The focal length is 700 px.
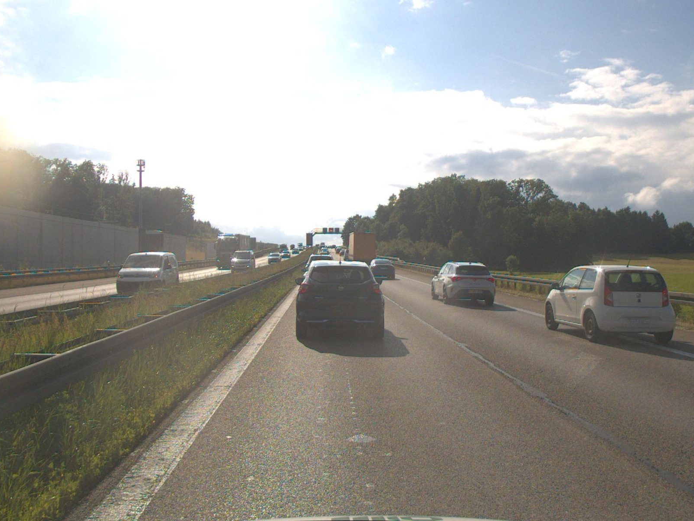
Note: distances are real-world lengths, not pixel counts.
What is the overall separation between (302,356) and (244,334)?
2806 millimetres

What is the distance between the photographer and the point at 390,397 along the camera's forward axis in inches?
308

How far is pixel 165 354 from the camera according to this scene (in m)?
8.38

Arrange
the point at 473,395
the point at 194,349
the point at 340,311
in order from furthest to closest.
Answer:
the point at 340,311 > the point at 194,349 > the point at 473,395

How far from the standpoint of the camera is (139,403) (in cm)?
665

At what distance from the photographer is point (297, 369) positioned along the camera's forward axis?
989 centimetres

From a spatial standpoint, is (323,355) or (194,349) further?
(323,355)

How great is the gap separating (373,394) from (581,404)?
7.53ft

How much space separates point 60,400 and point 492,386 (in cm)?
505

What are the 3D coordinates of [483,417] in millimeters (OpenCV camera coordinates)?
(1341, 1461, 6878)

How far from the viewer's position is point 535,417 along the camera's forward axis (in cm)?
702

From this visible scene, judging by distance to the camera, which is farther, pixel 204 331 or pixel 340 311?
pixel 340 311

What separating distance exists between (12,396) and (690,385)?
7876 mm

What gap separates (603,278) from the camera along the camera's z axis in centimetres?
1372

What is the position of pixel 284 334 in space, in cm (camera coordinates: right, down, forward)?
(-129, 144, 1439)

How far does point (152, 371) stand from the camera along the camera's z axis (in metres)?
7.00

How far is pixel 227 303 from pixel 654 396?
376 inches

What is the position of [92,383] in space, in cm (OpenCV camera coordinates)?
(-247, 114, 680)

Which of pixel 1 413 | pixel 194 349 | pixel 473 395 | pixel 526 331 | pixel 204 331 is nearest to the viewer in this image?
pixel 1 413

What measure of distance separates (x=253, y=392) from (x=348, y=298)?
17.1 feet

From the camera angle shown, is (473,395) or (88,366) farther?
(473,395)

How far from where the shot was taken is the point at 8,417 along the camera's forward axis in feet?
15.3

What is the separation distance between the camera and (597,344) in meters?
13.3
